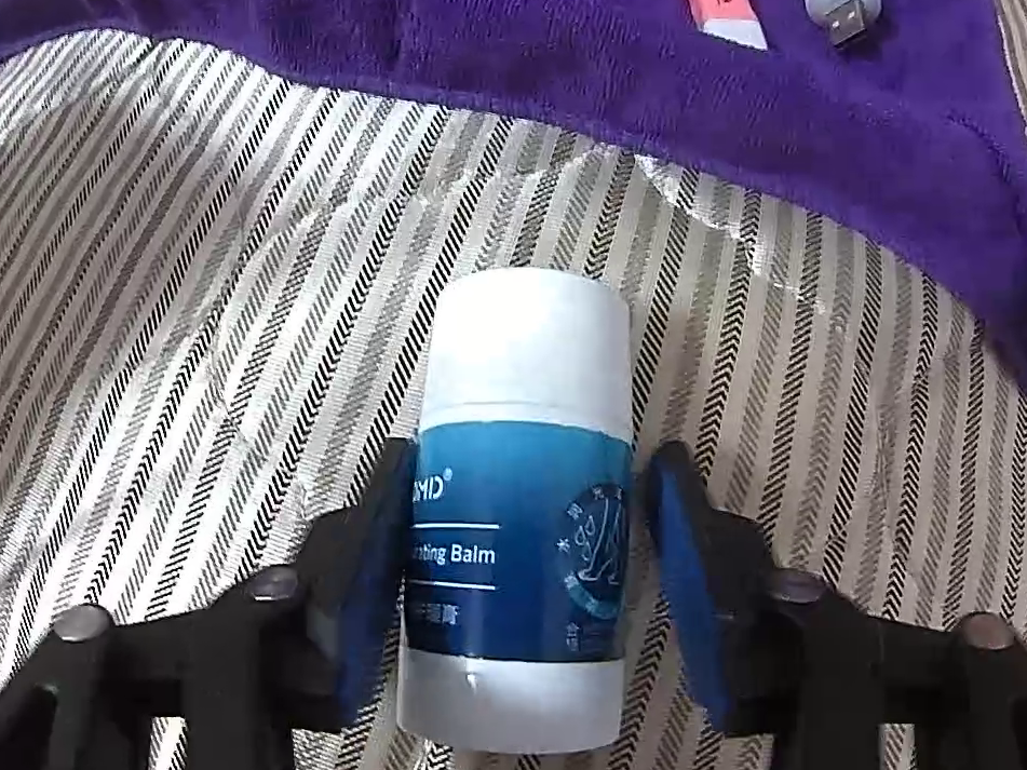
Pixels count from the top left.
The answer for where the blue-based jar is vertically in the image relative to the balm tube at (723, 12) is down.
compared to the balm tube, the blue-based jar is more to the left in this shot.
Distance to the camera of the blue-based jar, compared with the balm tube: closer.
